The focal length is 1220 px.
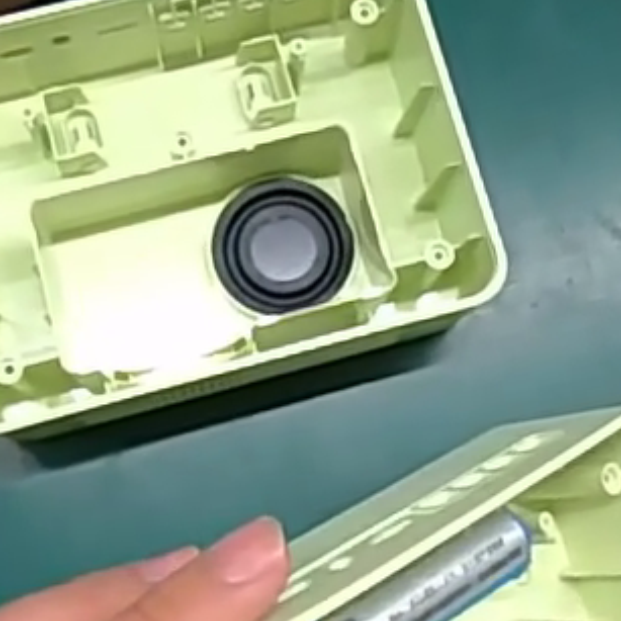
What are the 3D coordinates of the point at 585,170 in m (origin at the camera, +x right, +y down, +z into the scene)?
(0.081, -0.041, 0.361)

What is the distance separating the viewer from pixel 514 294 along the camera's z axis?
1.157ft

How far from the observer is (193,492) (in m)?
0.343

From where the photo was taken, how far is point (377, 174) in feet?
1.167

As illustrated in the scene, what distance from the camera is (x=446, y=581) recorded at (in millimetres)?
271

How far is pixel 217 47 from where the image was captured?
1.165ft

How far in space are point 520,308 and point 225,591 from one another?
16.2 centimetres

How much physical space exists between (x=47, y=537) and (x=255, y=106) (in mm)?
135

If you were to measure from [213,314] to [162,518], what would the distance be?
0.061 m

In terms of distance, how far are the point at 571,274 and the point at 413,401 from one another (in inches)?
2.34

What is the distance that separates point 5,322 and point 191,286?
57mm

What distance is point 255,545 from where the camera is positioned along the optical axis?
8.76 inches

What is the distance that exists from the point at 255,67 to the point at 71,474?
0.127m

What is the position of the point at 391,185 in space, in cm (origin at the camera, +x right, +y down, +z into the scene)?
(2.4, -3.7, 35.5)

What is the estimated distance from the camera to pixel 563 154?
1.184 feet

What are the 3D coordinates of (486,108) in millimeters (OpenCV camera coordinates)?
(53, -61, 364)

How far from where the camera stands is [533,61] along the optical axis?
36.6 cm

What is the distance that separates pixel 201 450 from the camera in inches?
13.61
